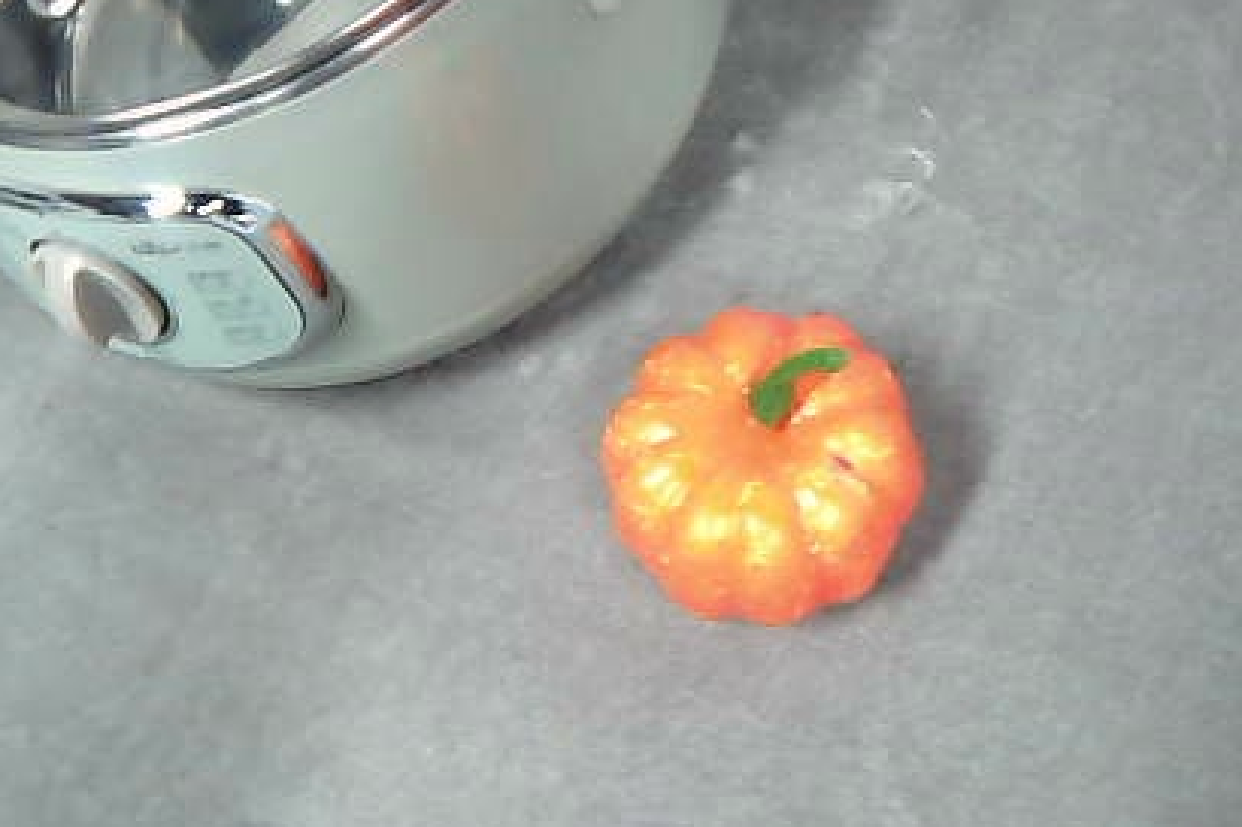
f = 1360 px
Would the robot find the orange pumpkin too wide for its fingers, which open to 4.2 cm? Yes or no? yes
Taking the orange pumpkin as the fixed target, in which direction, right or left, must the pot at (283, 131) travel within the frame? right
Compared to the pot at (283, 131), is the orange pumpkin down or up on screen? down
